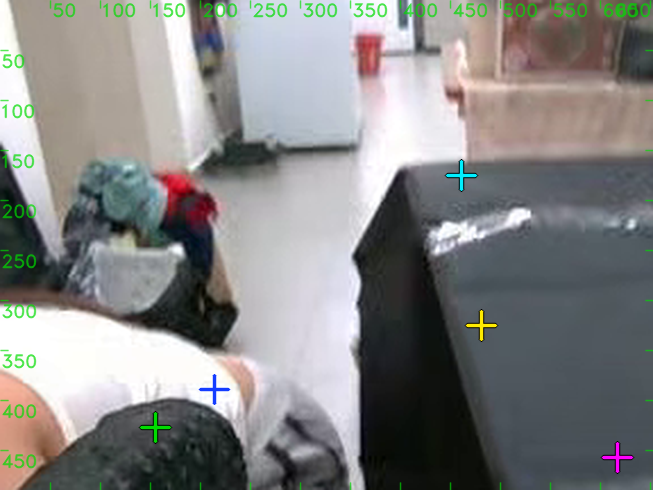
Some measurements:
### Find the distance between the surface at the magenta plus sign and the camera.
38.2 cm

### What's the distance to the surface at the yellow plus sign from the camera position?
53.3 cm

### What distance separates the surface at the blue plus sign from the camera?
87.7 cm

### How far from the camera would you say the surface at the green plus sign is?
9.0 cm

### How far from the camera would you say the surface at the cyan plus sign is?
83.8 cm

